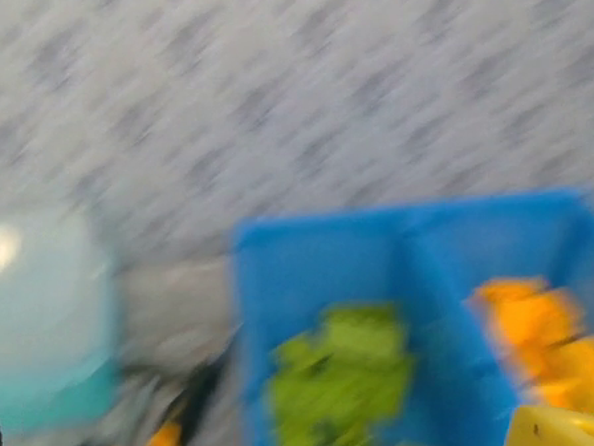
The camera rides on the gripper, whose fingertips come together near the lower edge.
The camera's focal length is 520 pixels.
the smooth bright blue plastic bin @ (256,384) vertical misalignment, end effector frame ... Down 5.7 in.
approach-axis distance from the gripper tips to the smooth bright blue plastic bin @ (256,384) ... 7.1 in.
